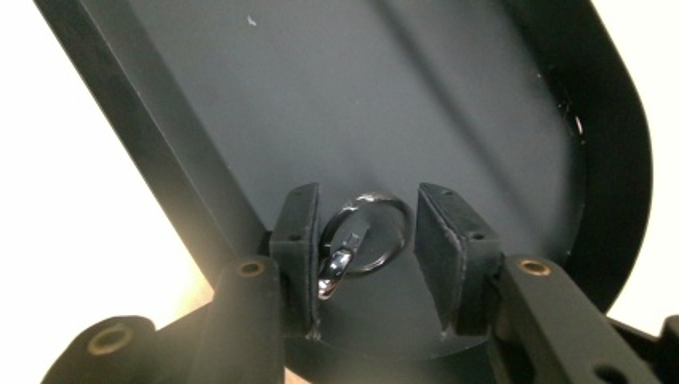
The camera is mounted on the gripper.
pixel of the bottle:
Bottle not visible
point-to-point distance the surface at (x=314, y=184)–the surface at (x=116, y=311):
11cm
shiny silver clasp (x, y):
(x=362, y=237)
